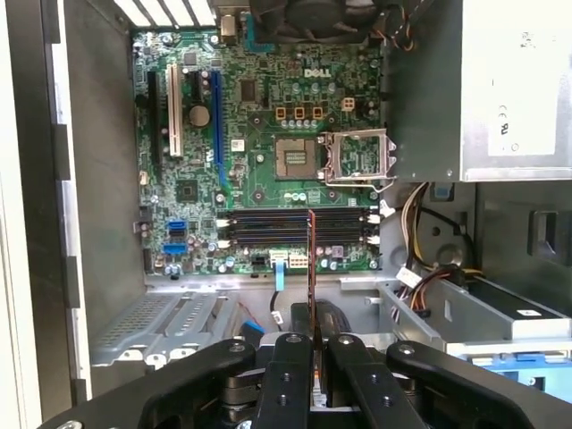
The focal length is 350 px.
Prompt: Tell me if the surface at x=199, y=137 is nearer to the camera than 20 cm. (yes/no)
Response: no

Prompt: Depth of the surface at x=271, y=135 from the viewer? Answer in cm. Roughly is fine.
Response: 35 cm

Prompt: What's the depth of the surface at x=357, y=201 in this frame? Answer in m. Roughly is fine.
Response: 0.36 m

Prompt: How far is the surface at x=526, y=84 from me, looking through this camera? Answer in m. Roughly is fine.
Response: 0.22 m

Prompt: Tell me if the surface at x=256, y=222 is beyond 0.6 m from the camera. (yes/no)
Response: no

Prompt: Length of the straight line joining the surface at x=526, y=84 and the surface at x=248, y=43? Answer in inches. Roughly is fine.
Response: 9 in

